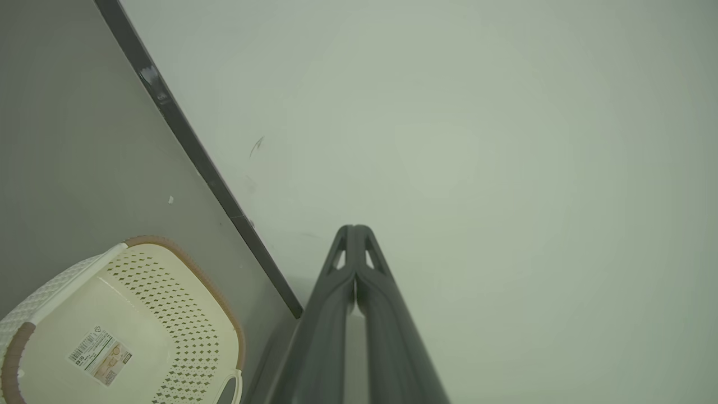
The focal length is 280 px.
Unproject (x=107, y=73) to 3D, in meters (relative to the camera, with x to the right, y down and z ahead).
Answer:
(-0.443, -0.216, 0.465)

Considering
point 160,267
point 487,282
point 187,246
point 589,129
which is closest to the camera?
point 160,267

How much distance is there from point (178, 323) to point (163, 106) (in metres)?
0.43

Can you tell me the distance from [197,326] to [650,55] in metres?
0.87

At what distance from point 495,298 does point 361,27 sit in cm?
71.1

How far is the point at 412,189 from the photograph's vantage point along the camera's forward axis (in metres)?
0.62

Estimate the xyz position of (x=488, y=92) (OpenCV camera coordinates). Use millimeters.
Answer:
(233, -184, 486)

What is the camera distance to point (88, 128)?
1.389 feet

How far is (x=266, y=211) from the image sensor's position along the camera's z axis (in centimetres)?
71.1

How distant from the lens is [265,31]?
0.47 meters

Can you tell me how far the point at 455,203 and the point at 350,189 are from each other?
0.799ft

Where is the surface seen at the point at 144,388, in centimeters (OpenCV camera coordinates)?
(-32.5, 29.4, 39.9)

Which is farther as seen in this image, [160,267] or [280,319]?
[280,319]

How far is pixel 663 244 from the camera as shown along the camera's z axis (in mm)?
570

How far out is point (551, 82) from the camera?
0.46m

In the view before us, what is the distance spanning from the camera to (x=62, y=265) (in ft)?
1.18

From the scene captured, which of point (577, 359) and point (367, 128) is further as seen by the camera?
point (577, 359)

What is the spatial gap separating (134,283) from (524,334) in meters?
0.93

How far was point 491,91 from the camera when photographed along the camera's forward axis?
48.6cm

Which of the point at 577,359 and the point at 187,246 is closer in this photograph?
the point at 187,246

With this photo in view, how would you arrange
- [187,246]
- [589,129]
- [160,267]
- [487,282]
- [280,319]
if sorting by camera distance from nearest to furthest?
[160,267] < [589,129] < [187,246] < [487,282] < [280,319]

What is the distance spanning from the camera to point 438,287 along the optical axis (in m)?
0.74

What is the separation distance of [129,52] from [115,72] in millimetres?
54
